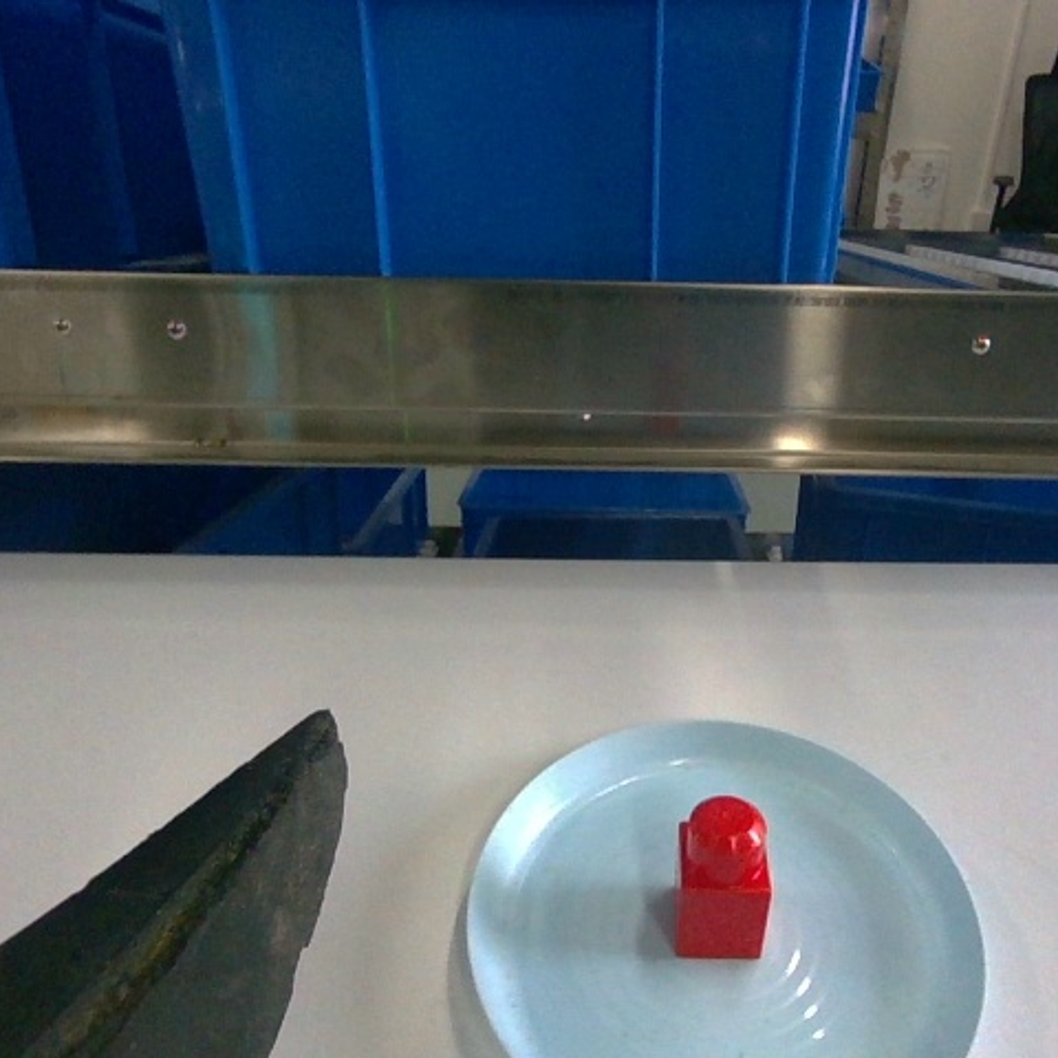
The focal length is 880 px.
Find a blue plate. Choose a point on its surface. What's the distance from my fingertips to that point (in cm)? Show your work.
Where the fingertips would meet: at (712, 744), depth ≈ 10.1 cm
Blue plate: at (576, 929), depth ≈ 32.1 cm
Ahead = object depth − fingertip depth = 32.1 − 10.1 = 22.0 cm
Right of the fingertips ≈ -3.0 cm
Down from the fingertips ≈ 11.8 cm
Straight-line distance = √(ahead² + right² + down²) = √(22.0² + (-3.0)² + 11.8²) = 25.1 cm
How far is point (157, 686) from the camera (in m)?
0.44
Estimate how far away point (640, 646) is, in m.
0.47
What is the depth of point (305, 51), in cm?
39.5
